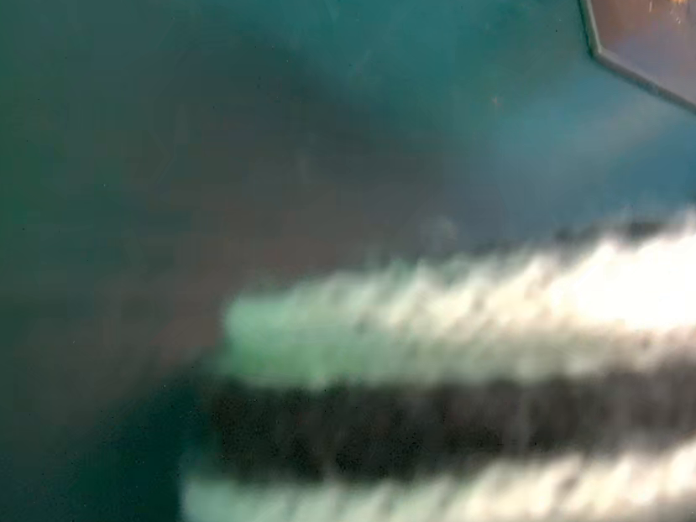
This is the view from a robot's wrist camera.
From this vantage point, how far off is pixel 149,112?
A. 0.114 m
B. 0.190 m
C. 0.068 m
A. 0.114 m
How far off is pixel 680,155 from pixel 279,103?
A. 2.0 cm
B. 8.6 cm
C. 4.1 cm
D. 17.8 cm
D. 17.8 cm
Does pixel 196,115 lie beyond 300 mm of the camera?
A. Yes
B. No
B. No
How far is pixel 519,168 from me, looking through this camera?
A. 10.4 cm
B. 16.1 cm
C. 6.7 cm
B. 16.1 cm
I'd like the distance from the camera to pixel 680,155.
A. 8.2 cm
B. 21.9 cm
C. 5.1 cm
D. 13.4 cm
B. 21.9 cm
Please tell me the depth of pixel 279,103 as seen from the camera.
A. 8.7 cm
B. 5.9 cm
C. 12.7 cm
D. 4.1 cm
C. 12.7 cm
